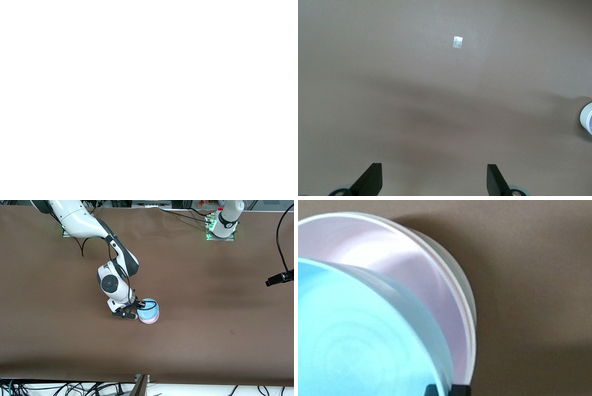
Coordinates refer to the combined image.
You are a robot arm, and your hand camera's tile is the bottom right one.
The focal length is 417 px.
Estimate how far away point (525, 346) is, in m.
0.230
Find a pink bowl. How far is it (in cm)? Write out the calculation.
Pixel: (383, 259)
Endpoints: (305, 219), (475, 332)
Apparent size = √((475 − 305)² + (332 − 219)²) = 204 px
Real size ≈ 11.1 cm
Depth = focal length × real size ÷ apparent size = 417 × 11.1 ÷ 204 = 22.7 cm
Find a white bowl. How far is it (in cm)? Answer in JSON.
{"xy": [465, 296], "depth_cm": 22.1}
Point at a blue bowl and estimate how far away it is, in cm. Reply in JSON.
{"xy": [302, 369], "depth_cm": 19.3}
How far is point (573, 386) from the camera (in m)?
0.226
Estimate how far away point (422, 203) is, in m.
0.233
